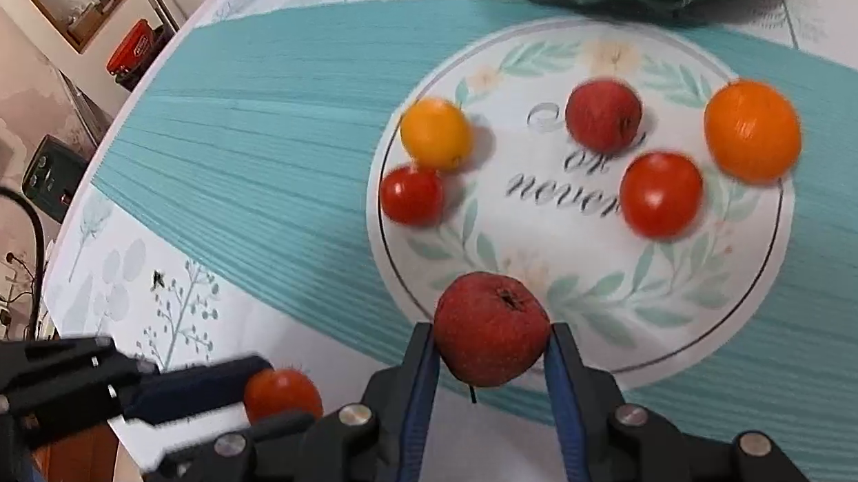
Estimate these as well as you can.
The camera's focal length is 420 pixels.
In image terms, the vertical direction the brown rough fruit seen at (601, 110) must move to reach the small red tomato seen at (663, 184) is down.
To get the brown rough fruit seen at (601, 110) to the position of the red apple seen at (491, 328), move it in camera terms 4.5 cm to the left, 7.2 cm down and 5.8 cm back.
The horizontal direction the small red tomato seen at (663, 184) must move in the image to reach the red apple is left.
